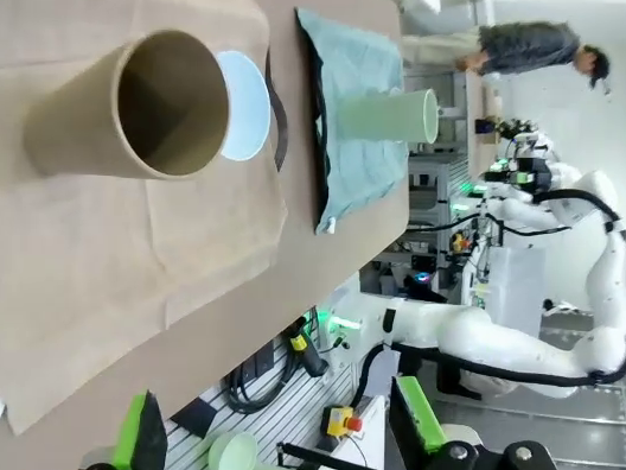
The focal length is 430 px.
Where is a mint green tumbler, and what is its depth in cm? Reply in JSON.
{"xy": [395, 115], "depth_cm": 66.4}
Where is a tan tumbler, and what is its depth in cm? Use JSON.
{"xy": [145, 113], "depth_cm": 28.0}
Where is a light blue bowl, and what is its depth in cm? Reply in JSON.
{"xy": [244, 82], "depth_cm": 42.8}
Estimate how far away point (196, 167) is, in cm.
23.5
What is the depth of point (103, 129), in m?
0.20
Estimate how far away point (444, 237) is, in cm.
234.4
